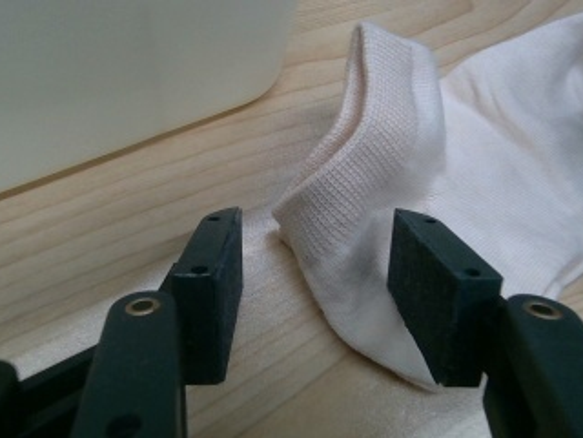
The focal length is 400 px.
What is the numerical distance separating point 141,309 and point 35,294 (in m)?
0.052

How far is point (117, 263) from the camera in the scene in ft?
0.348

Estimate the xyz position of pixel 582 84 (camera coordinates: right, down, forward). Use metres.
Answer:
(0.115, -0.053, 0.160)

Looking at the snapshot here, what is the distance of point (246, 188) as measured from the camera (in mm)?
125

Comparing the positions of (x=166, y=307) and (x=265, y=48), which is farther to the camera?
(x=265, y=48)

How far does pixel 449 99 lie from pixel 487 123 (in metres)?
0.016

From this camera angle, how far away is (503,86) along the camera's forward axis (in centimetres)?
15.0

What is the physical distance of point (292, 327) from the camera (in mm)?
106

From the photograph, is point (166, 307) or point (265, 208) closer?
point (166, 307)

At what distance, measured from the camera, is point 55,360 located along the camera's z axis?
9.2cm

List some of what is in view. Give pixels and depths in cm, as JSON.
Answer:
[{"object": "raised cuff", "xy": [367, 172], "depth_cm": 9.0}]

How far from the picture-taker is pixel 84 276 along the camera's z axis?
0.103 meters

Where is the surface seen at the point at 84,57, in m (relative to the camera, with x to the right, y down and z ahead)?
(-0.046, -0.036, 0.086)

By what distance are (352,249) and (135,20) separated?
71 millimetres

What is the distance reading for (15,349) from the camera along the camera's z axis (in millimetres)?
92

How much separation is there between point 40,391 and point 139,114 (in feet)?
0.249

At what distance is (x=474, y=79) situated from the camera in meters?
0.151

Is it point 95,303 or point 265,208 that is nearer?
point 95,303
